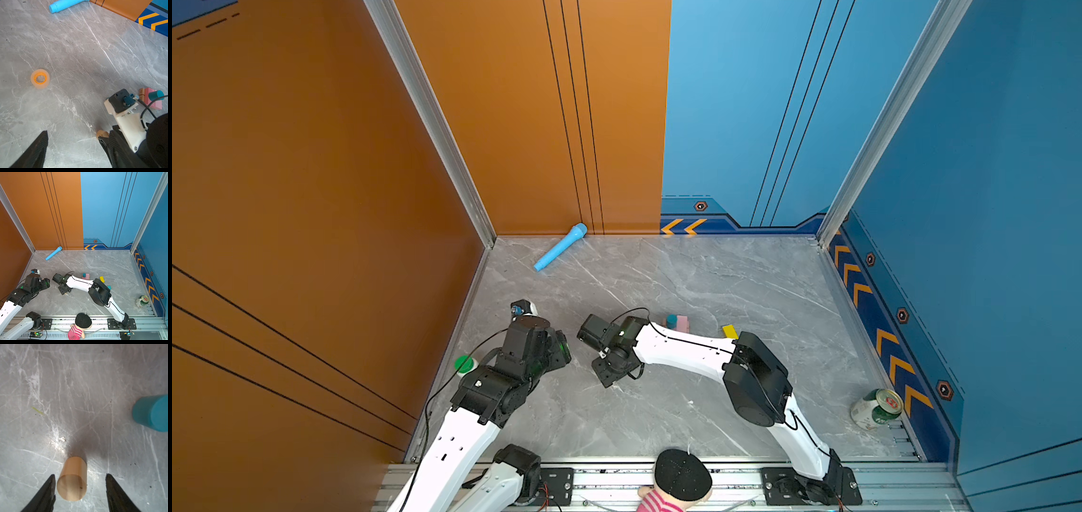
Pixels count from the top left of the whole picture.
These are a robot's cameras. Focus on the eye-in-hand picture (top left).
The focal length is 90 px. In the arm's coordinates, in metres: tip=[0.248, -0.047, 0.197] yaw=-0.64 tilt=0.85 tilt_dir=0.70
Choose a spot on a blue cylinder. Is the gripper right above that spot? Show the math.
Blue cylinder: pixel (155, 95)
Going straight down, the gripper lands at: (60, 125)
Gap right in the image ≈ 0.296 m
Gap up in the image ≈ 0.082 m
Image right, in the arm's axes = (cos(yaw), sin(yaw)) = (cos(-0.64), sin(-0.64)) = (0.802, -0.597)
Image up, in the arm's axes = (-sin(yaw), cos(yaw)) = (0.597, 0.802)
Move = gap right × image right + gap up × image up = 0.296 × (0.802, -0.597) + 0.082 × (0.597, 0.802) = (0.286, -0.111) m
Target = tip + move = (0.248, -0.047) + (0.286, -0.111) = (0.534, -0.158) m
Length of the move = √(0.286² + (-0.111)²) = 0.307 m
Lined up (within 0.02 m)? 0.307 ≥ 0.02, so no
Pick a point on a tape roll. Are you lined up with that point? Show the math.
Tape roll: pixel (39, 78)
Going straight down, the gripper lands at: (60, 125)
Gap right in the image ≈ -0.070 m
Gap up in the image ≈ 0.125 m
Image right, in the arm's axes = (cos(yaw), sin(yaw)) = (cos(-0.64), sin(-0.64)) = (0.802, -0.597)
Image up, in the arm's axes = (-sin(yaw), cos(yaw)) = (0.597, 0.802)
Move = gap right × image right + gap up × image up = -0.070 × (0.802, -0.597) + 0.125 × (0.597, 0.802) = (0.018, 0.142) m
Target = tip + move = (0.248, -0.047) + (0.018, 0.142) = (0.266, 0.095) m
Length of the move = √(0.018² + 0.142²) = 0.143 m
Lined up (within 0.02 m)? 0.143 ≥ 0.02, so no
